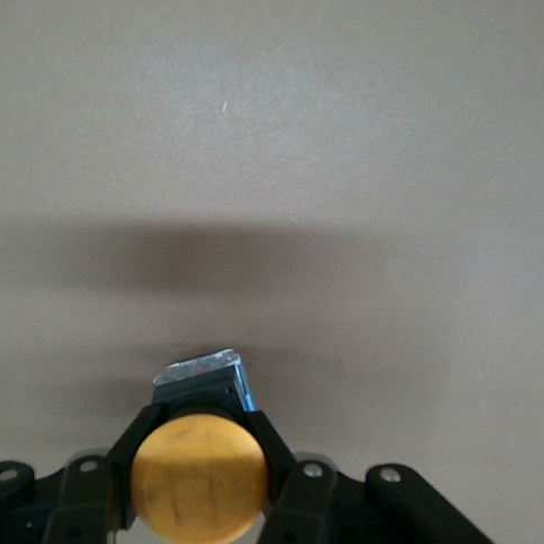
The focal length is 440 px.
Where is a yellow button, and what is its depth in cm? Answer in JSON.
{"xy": [200, 467], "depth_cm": 11.6}
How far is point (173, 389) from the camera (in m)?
0.167
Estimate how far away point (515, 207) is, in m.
0.192
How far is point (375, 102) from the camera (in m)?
0.184
